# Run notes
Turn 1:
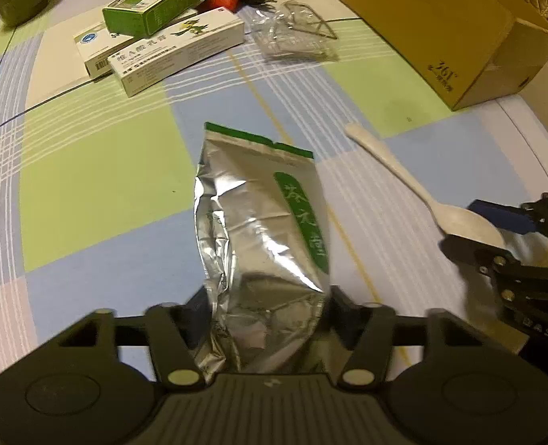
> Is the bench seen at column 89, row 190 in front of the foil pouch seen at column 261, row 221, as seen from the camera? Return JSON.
{"result": false}
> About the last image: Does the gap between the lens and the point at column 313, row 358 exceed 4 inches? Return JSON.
{"result": true}
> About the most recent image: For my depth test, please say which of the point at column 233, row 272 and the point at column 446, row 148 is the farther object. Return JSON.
{"result": "point at column 446, row 148"}
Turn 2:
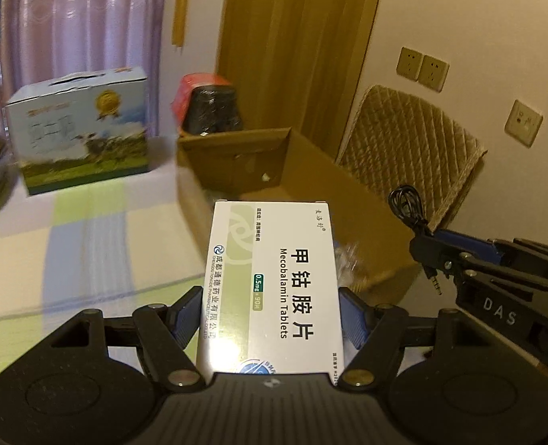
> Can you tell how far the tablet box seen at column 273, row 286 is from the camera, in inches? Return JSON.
{"result_in": 5.8}
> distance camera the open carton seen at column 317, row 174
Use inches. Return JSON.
{"result_in": 19.3}
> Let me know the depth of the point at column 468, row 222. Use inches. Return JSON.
{"result_in": 27.6}
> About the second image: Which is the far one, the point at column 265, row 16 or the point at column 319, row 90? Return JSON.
{"result": "point at column 319, row 90"}
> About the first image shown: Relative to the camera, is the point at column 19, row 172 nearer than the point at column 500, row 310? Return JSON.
{"result": false}
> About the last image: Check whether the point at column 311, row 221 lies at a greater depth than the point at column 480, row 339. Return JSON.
{"result": true}
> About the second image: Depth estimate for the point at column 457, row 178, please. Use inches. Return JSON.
{"result_in": 25.0}
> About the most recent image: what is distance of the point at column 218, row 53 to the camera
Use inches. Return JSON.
{"result_in": 25.4}
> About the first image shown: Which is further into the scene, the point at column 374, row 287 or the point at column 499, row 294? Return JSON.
{"result": "point at column 374, row 287"}
